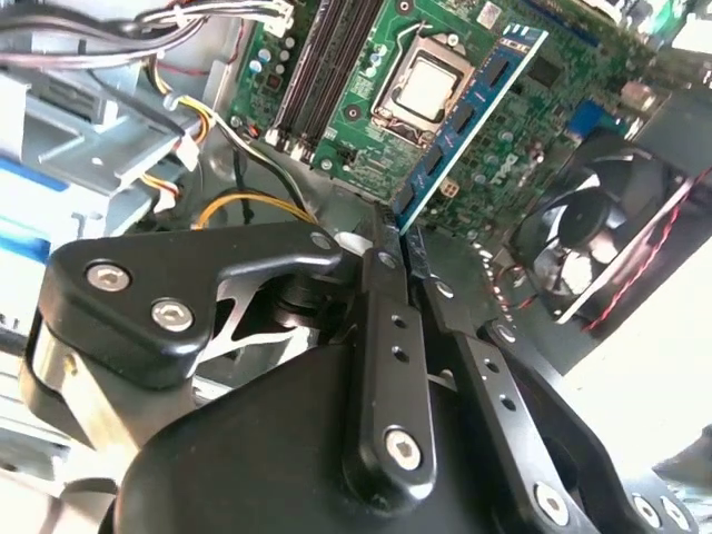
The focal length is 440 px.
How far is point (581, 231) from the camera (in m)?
0.245
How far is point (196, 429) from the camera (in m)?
0.063
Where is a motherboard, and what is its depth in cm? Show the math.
Position in the image: (352, 94)
Opposite edges: (236, 120), (643, 120)
Apparent size = 643 - 236 = 407 px
Physical size ≈ 27.4 cm
Depth = focal length · physical size / apparent size = 440 · 27.4 / 407 = 29.6 cm
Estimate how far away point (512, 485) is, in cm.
6.7
